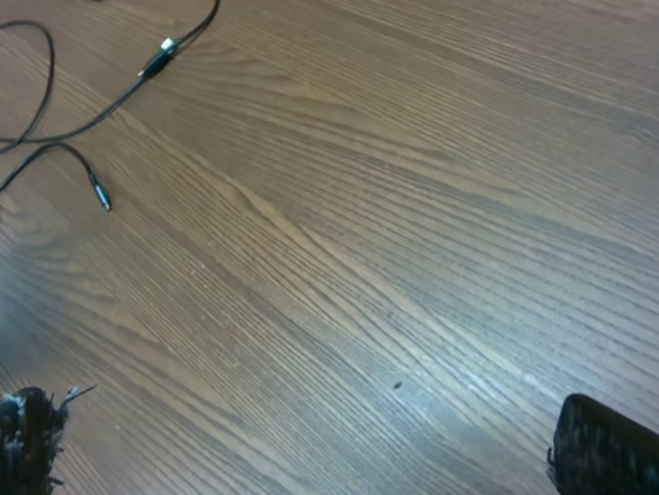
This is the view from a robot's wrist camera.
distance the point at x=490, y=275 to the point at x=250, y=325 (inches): 8
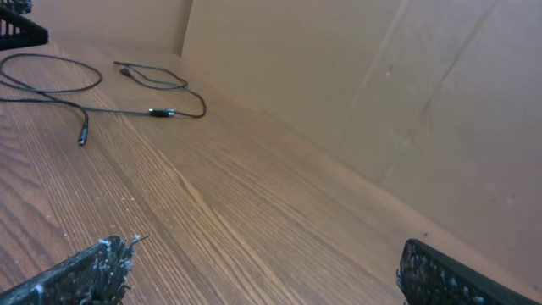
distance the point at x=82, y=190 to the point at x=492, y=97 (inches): 25
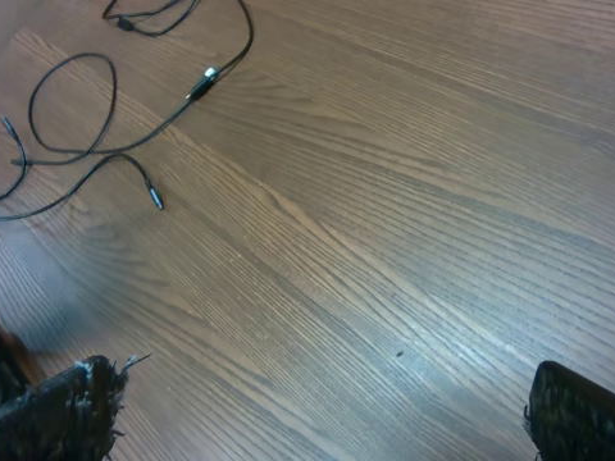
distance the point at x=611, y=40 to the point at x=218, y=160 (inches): 18
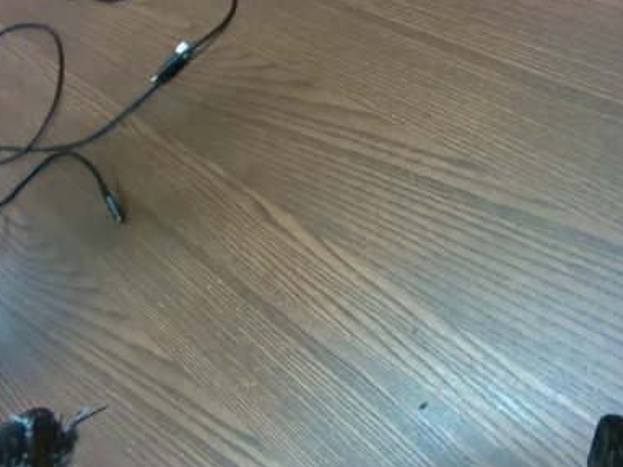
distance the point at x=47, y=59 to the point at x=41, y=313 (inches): 13
